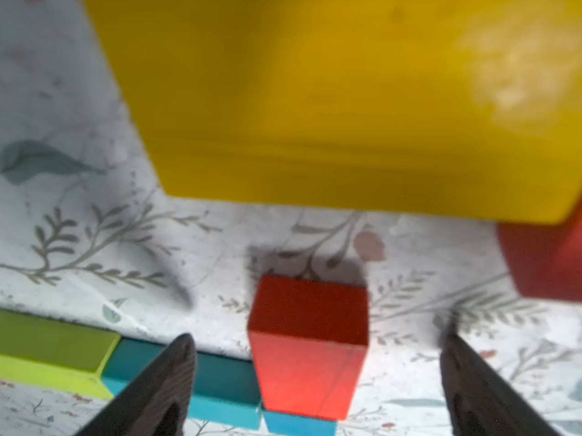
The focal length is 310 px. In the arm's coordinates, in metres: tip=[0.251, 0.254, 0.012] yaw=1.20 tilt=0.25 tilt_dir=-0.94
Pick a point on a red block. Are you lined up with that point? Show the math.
Red block: pixel (307, 371)
Spot straight below the gripper: (324, 349)
Gap right in the image ~ -0.004 m
Gap up in the image ~ 0.007 m (measured parallel to the ground, though from here the point appears below the landing spot)
Image right, in the arm's axes = (cos(yaw), sin(yaw)) = (cos(1.20), sin(1.20)) = (0.362, 0.932)
Image up, in the arm's axes = (-sin(yaw), cos(yaw)) = (-0.932, 0.362)
Move = gap right * image right + gap up * image up = -0.004 * (0.362, 0.932) + 0.007 * (-0.932, 0.362) = (-0.008, -0.001) m
Target = tip + move = (0.251, 0.254) + (-0.008, -0.001) = (0.243, 0.253) m
Length of the move = sqrt((-0.008)**2 + (-0.001)**2) = 0.008 m
Lined up (within 0.02 m)? 0.008 < 0.02, so yes
